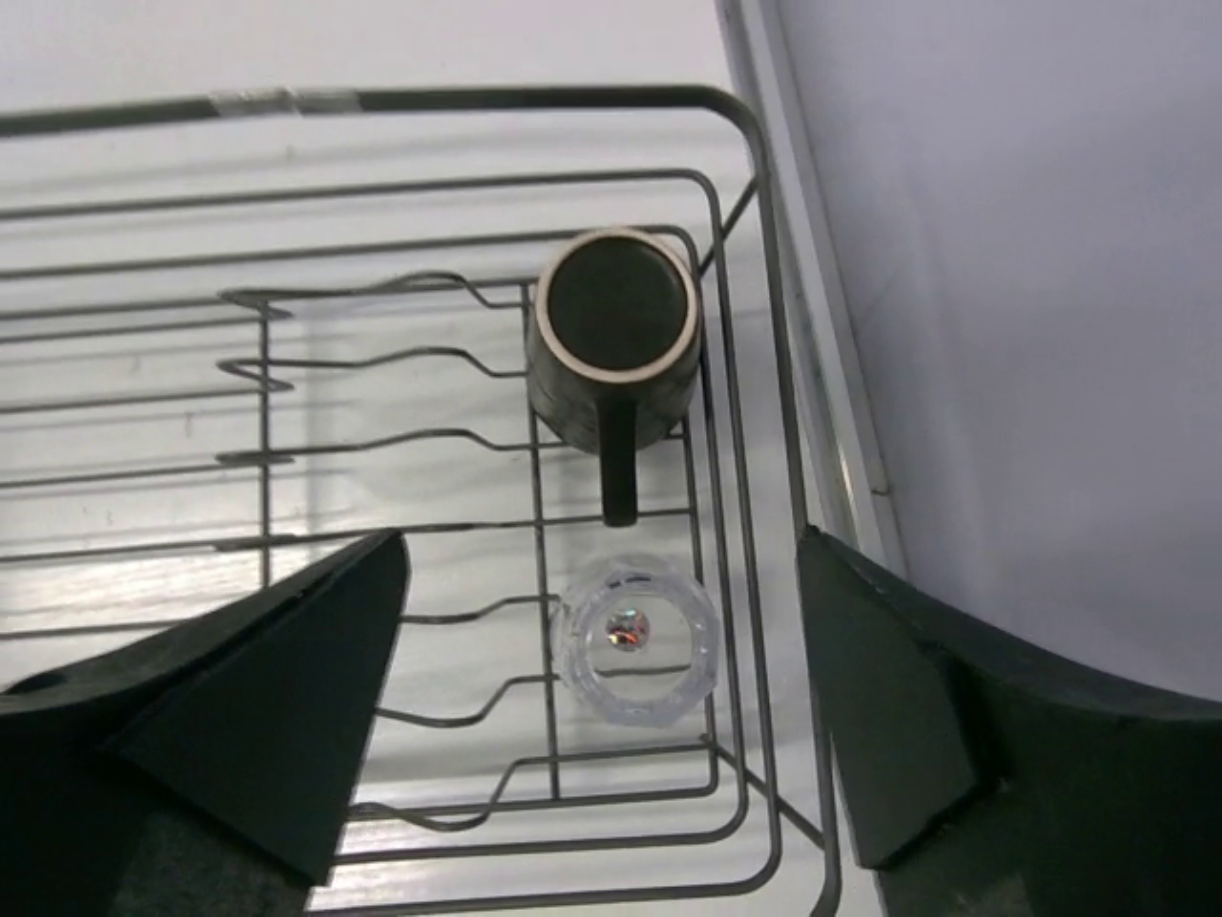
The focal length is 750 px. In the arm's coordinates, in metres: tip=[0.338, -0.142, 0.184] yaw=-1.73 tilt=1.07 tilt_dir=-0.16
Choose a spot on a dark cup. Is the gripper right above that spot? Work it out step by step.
Dark cup: at (613, 342)
Going straight down, the gripper lands at: (617, 576)
Error right in the image ~ 0.001 m
Error up in the image ~ 0.067 m
Image right, in the arm's axes = (cos(yaw), sin(yaw)) = (cos(-1.73), sin(-1.73)) = (-0.159, -0.987)
Image up, in the arm's axes = (-sin(yaw), cos(yaw)) = (0.987, -0.159)
Move = error right * image right + error up * image up = 0.001 * (-0.159, -0.987) + 0.067 * (0.987, -0.159) = (0.066, -0.012) m
Target = tip + move = (0.338, -0.142) + (0.066, -0.012) = (0.404, -0.154) m
Length of the move = sqrt(0.066**2 + (-0.012)**2) = 0.067 m
Lined up (within 0.02 m)? 0.067 >= 0.02, so no
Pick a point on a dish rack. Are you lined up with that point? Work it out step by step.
Dish rack: at (516, 810)
Going straight down, the gripper lands at: (617, 576)
Error right in the image ~ -0.040 m
Error up in the image ~ -0.092 m
Image right, in the arm's axes = (cos(yaw), sin(yaw)) = (cos(-1.73), sin(-1.73)) = (-0.159, -0.987)
Image up, in the arm's axes = (-sin(yaw), cos(yaw)) = (0.987, -0.159)
Move = error right * image right + error up * image up = -0.040 * (-0.159, -0.987) + (-0.092) * (0.987, -0.159) = (-0.084, 0.054) m
Target = tip + move = (0.338, -0.142) + (-0.084, 0.054) = (0.254, -0.088) m
Length of the move = sqrt((-0.084)**2 + 0.054**2) = 0.100 m
Lined up (within 0.02 m)? 0.100 >= 0.02, so no
